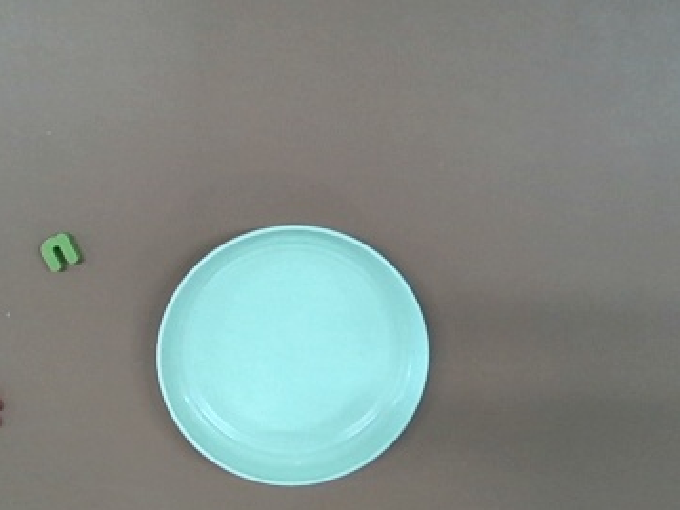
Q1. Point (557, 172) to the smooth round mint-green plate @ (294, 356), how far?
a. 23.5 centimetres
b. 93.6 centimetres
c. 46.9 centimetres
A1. a

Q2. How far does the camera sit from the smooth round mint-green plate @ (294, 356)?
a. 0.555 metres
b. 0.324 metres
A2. a

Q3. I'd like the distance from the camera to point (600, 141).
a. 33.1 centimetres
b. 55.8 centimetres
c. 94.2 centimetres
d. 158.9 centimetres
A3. b

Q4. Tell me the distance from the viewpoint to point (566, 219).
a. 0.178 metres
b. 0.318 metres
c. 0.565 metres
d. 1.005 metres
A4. c

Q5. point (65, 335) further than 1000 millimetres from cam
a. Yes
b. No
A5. b

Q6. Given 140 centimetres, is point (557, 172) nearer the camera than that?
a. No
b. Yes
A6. b

